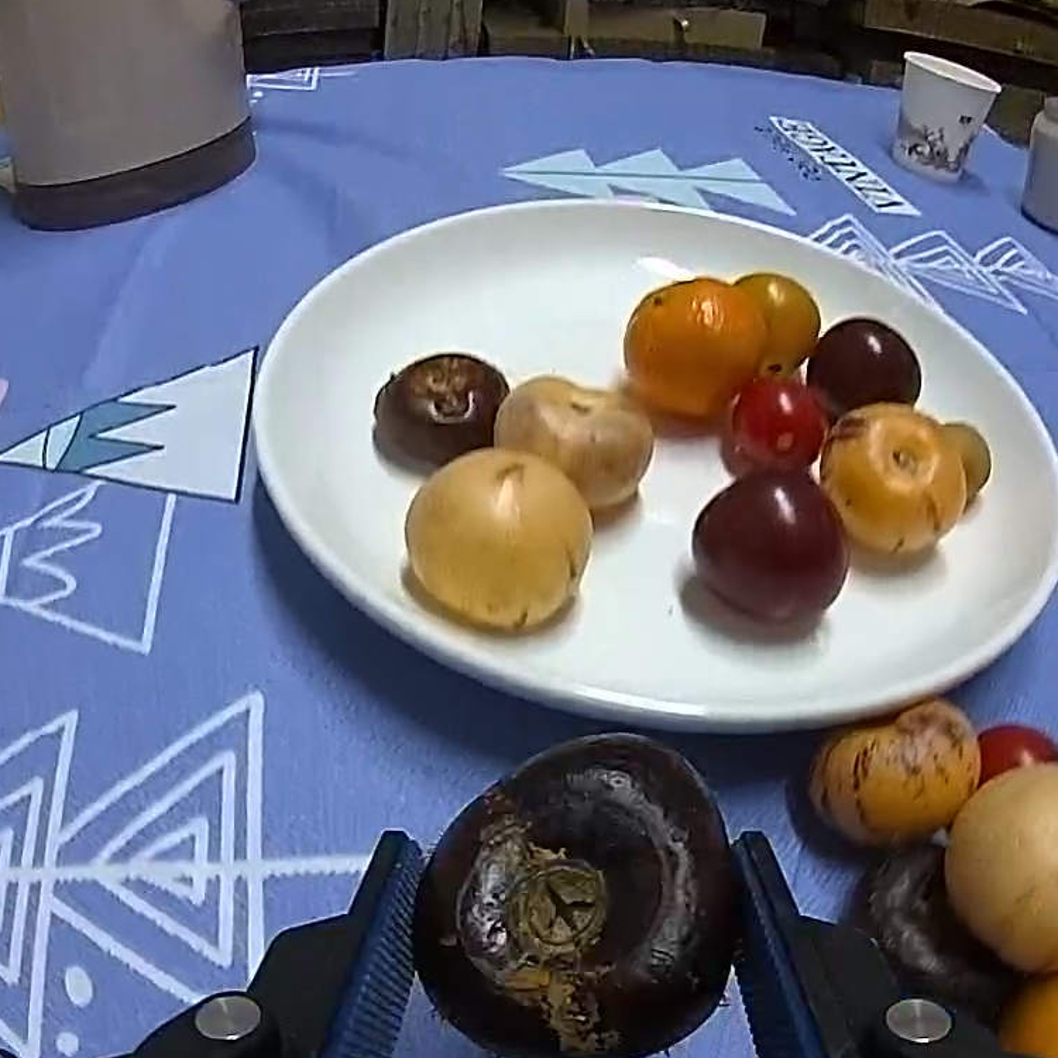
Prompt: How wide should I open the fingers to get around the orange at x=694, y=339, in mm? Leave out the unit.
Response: 44

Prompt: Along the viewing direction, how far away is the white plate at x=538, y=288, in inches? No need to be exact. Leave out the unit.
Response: 13

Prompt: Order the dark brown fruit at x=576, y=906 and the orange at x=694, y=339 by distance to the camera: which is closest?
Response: dark brown fruit

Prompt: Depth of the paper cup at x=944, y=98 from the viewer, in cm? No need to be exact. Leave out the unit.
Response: 47

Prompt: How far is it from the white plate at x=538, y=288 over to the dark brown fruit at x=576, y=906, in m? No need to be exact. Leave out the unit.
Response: 0.28

